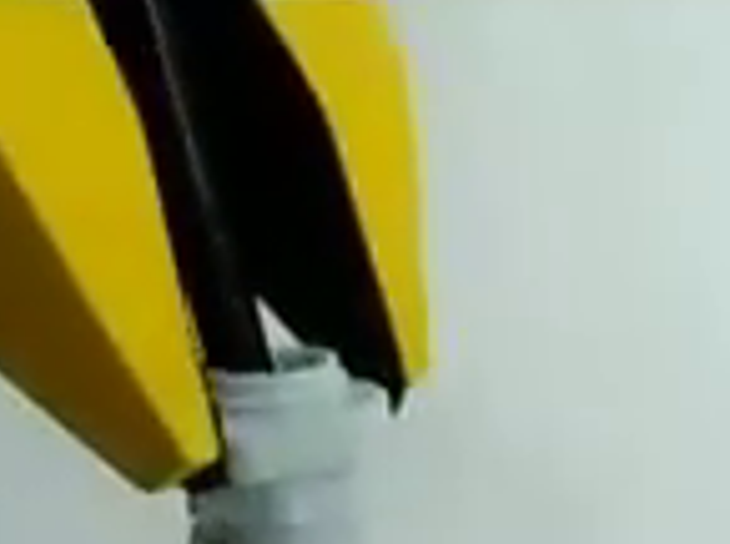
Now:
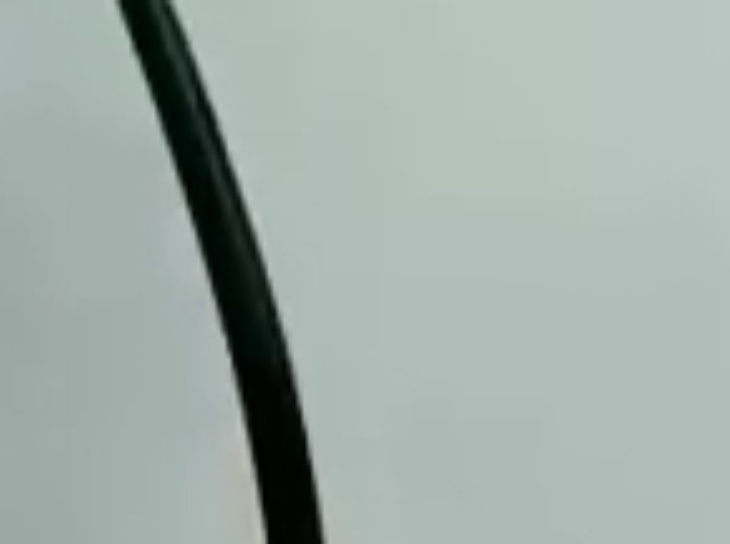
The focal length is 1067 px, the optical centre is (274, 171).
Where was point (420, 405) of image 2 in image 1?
out of view
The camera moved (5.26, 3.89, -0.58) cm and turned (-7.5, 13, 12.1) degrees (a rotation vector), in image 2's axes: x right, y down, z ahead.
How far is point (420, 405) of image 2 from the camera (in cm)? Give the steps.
Match in image 1: out of view, so can't triangulate
Estimated depth ≈ 29.1 cm
